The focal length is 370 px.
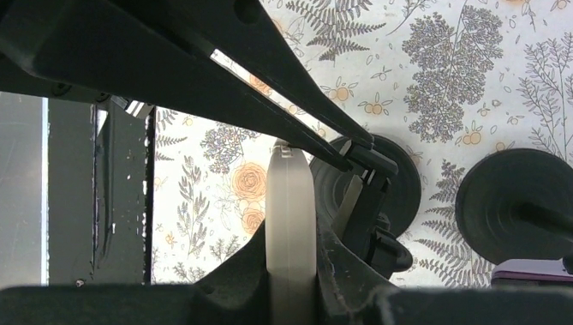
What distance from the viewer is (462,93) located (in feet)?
1.13

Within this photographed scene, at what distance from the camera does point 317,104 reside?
13.3 centimetres

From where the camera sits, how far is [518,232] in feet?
1.05

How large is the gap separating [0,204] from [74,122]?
0.452ft

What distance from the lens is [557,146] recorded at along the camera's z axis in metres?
0.33

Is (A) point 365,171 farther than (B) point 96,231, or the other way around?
(B) point 96,231

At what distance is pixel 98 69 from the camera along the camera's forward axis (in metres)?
0.09

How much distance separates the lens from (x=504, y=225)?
1.060ft

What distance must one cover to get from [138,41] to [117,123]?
0.35 m

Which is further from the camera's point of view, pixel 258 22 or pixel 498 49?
pixel 498 49

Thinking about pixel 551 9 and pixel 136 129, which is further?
pixel 136 129

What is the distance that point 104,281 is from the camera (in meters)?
0.41

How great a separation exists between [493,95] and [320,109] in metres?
0.28

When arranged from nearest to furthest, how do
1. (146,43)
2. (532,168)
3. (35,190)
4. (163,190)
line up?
(146,43)
(532,168)
(163,190)
(35,190)

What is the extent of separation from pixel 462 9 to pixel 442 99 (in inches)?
3.33

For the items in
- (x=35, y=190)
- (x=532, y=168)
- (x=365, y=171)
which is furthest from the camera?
(x=35, y=190)

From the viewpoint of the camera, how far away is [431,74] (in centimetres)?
34.9

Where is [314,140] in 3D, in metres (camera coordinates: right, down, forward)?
(0.011, -0.008, 0.141)

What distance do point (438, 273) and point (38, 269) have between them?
44.3 cm

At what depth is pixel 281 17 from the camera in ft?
1.23

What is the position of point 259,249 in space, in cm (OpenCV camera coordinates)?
(-0.8, 2.4, 10.3)

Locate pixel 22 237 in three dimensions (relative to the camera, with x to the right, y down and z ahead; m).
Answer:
(-0.305, 0.087, 0.433)

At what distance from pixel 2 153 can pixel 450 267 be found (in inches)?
19.97
